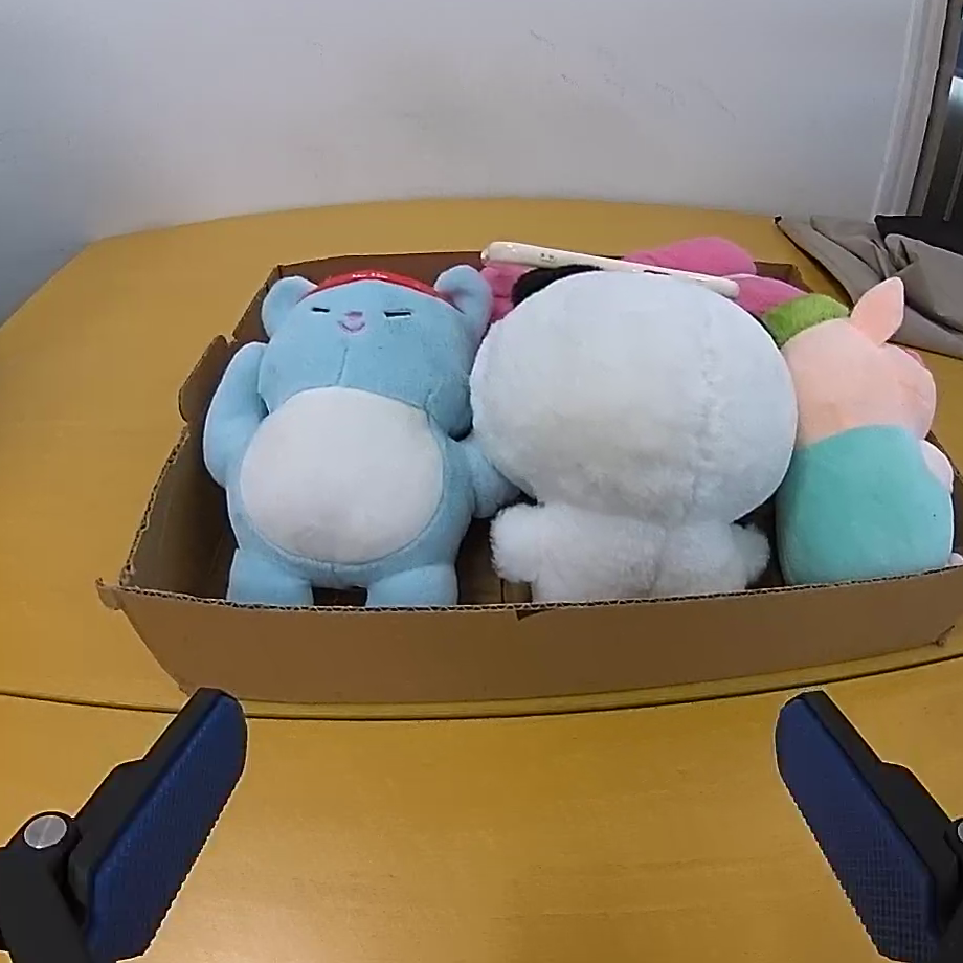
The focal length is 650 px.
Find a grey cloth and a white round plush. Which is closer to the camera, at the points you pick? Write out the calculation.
Grey cloth: at (959, 311), depth ≈ 60.5 cm
White round plush: at (622, 392), depth ≈ 25.3 cm
Compare the depths: 25.3 < 60.5
Closer: white round plush
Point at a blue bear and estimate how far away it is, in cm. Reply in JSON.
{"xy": [349, 476], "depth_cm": 27.9}
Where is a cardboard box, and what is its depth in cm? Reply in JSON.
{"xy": [499, 646], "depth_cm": 26.2}
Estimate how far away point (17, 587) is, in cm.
33.3
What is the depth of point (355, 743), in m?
0.284
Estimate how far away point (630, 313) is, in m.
0.257
